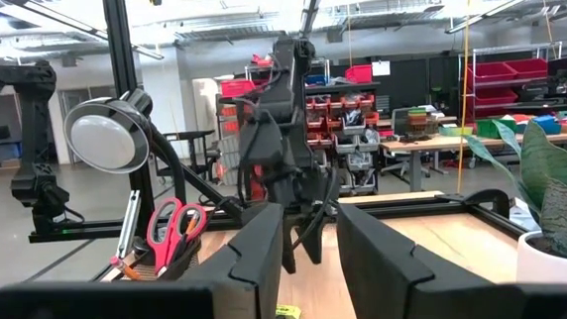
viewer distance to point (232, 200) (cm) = 71.6
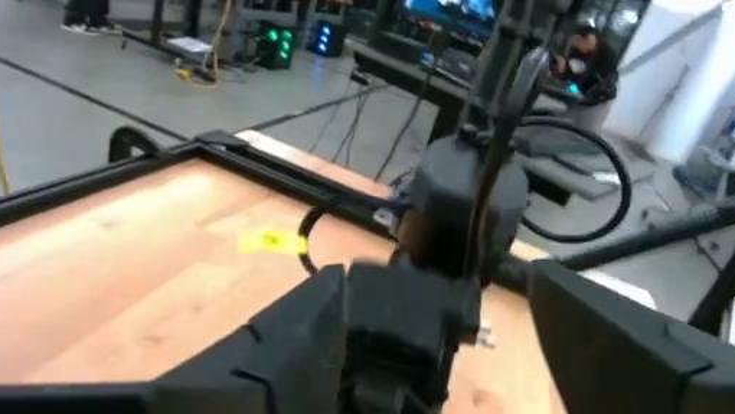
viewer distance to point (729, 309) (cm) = 52.7
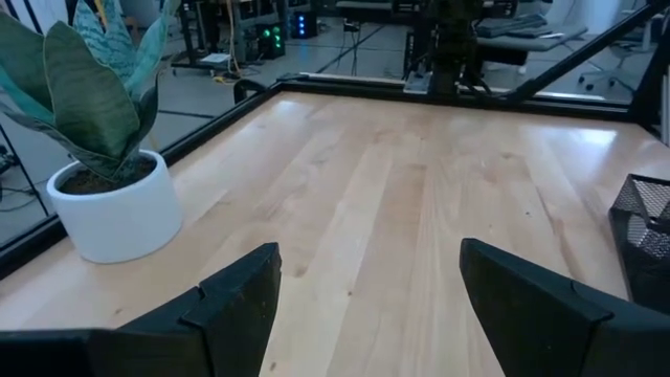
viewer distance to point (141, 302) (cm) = 27.5
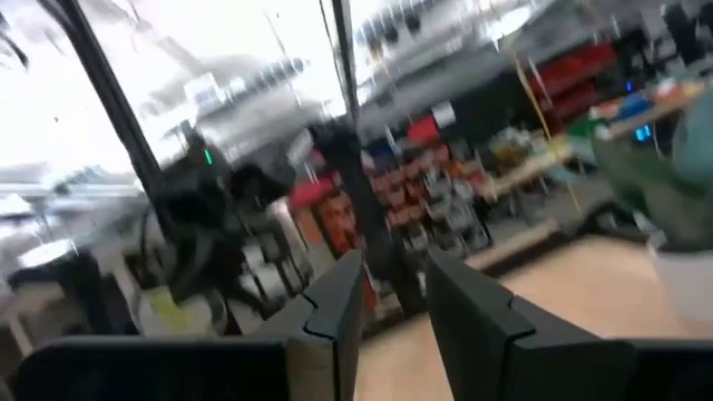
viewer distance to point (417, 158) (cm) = 226.0
